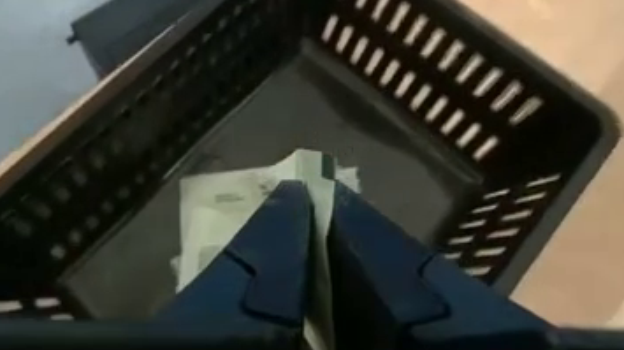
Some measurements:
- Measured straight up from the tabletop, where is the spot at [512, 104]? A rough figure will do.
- 0.04 m
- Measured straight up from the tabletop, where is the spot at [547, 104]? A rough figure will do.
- 0.05 m
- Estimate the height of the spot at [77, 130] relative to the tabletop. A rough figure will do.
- 0.05 m
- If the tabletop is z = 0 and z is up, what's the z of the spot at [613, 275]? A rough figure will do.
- 0.00 m
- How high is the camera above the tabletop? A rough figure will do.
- 0.20 m
